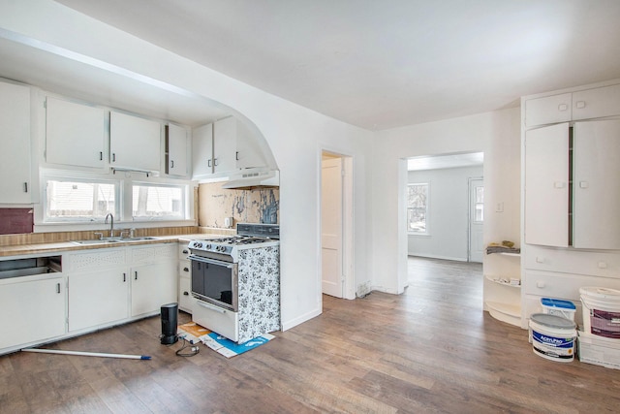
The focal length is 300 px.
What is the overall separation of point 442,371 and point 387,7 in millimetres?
2678

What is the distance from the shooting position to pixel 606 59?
2.43 m

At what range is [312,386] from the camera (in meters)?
2.25

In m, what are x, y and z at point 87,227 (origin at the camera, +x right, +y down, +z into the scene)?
(-2.72, 0.25, 3.66)

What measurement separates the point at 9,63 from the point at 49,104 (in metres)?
0.63

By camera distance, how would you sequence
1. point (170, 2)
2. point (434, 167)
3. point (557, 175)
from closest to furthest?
1. point (170, 2)
2. point (557, 175)
3. point (434, 167)

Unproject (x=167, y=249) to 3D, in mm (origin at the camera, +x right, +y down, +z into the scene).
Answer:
(-1798, 536, 3766)

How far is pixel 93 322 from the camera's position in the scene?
3.13 meters

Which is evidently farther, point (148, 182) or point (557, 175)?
point (148, 182)

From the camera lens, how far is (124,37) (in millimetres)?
2070

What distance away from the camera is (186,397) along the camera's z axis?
6.92ft

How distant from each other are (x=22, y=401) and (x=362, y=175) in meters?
4.19

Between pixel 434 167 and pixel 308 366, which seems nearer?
pixel 308 366

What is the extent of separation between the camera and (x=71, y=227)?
353 cm

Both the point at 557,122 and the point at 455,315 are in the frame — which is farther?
the point at 455,315

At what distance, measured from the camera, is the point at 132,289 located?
135 inches

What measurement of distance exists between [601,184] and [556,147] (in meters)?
0.50

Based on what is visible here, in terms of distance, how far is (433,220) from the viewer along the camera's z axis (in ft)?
26.2

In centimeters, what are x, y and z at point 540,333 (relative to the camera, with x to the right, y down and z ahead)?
(208, 114, 271)

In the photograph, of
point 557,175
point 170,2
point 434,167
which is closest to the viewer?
point 170,2

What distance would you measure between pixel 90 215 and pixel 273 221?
2.34 metres

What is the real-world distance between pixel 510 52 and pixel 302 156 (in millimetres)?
2127

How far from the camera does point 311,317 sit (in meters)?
3.61
